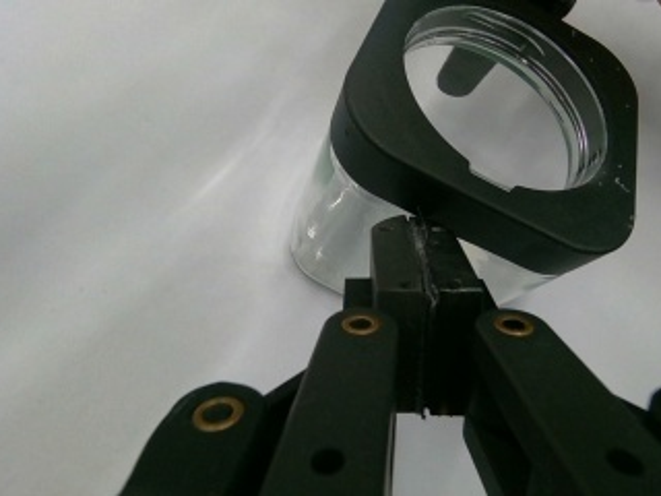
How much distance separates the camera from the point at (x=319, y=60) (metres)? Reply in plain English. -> Depth: 0.205 metres.
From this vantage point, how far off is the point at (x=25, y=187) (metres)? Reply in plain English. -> Close to 0.155 metres.
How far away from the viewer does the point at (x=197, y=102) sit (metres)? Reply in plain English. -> About 0.182 metres from the camera.
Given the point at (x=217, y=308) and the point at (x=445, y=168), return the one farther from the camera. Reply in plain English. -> The point at (x=217, y=308), I'd say.
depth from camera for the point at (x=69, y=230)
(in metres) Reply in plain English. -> The depth is 0.153 metres.
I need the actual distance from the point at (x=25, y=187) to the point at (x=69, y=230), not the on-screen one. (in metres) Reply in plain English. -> The distance is about 0.021 metres.
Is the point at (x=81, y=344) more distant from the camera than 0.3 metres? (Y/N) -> N
